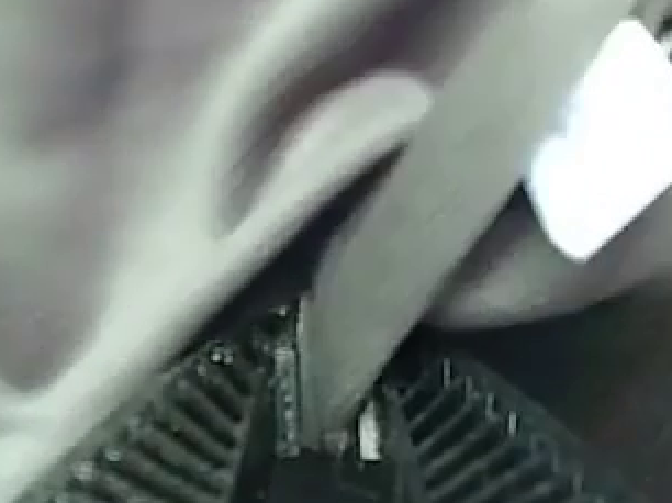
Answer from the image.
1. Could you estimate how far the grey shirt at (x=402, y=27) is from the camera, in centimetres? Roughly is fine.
13
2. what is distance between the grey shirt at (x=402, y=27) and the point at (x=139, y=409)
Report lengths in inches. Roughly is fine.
2
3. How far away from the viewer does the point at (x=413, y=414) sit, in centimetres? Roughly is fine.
13
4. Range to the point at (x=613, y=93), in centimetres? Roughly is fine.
12
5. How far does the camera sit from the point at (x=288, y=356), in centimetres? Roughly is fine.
15
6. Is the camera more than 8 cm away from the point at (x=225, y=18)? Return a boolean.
true
